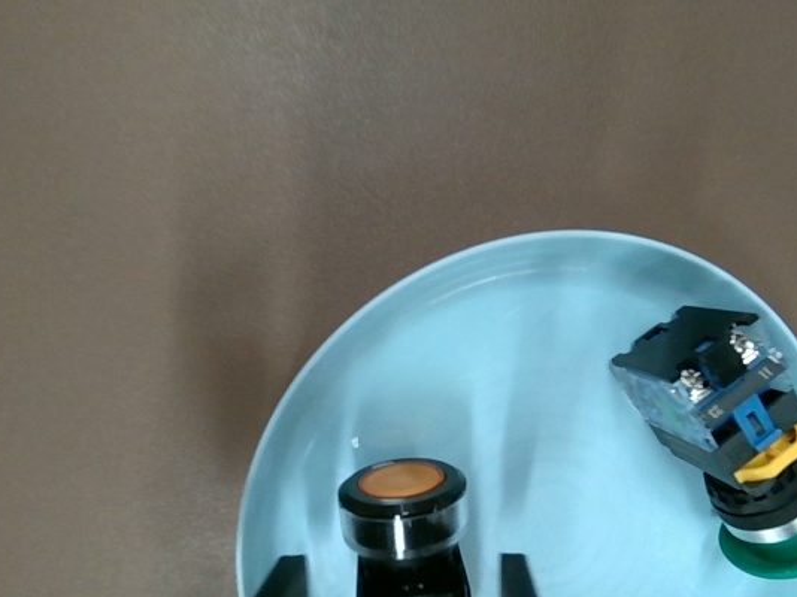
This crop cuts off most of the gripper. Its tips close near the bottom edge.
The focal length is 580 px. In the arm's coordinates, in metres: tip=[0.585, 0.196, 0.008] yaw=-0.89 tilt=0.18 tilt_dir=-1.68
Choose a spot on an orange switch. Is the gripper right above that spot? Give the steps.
Orange switch: at (406, 515)
Where the gripper would land: (404, 583)
Gap right in the picture ≈ 0.000 m
Gap up in the picture ≈ 0.029 m
Picture right, in the arm's axes = (cos(yaw), sin(yaw)) = (cos(-0.89), sin(-0.89)) = (0.629, -0.777)
Picture up, in the arm's axes = (-sin(yaw), cos(yaw)) = (0.777, 0.629)
Move = gap right · picture right + gap up · picture up = 0.000 · (0.629, -0.777) + 0.029 · (0.777, 0.629) = (0.023, 0.018) m
New position = tip + move = (0.585, 0.196) + (0.023, 0.018) = (0.608, 0.214) m
Distance to move = √(0.023² + 0.018²) = 0.029 m
Lined up (within 0.02 m)? 0.029 ≥ 0.02, so no
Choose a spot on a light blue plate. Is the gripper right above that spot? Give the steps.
Light blue plate: at (555, 493)
Where the gripper would land: (404, 583)
Gap right in the picture ≈ 0.049 m
Gap up in the picture ≈ 0.017 m
Picture right, in the arm's axes = (cos(yaw), sin(yaw)) = (cos(-0.89), sin(-0.89)) = (0.629, -0.777)
Picture up, in the arm's axes = (-sin(yaw), cos(yaw)) = (0.777, 0.629)
Move = gap right · picture right + gap up · picture up = 0.049 · (0.629, -0.777) + 0.017 · (0.777, 0.629) = (0.044, -0.027) m
New position = tip + move = (0.585, 0.196) + (0.044, -0.027) = (0.629, 0.169) m
Distance to move = √(0.044² + (-0.027)²) = 0.052 m
Lined up (within 0.02 m)? 0.052 ≥ 0.02, so no
